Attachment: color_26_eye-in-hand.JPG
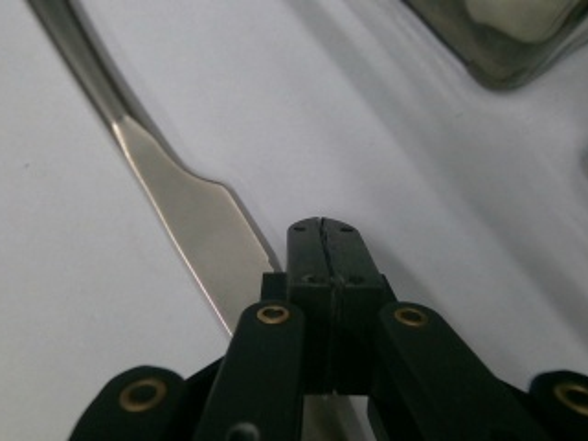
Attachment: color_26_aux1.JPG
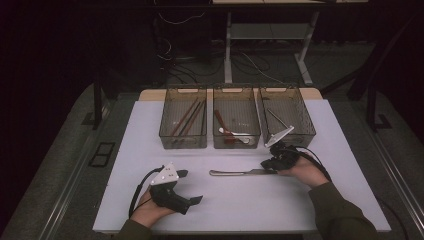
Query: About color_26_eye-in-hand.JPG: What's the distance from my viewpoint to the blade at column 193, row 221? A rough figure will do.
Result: About 12 centimeters.
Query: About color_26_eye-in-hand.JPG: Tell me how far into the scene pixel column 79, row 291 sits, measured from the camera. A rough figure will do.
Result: About 11 centimeters.
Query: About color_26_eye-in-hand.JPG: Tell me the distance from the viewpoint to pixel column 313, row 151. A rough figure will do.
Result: About 12 centimeters.
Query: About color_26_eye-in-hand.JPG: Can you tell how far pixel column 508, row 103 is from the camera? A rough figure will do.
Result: About 12 centimeters.
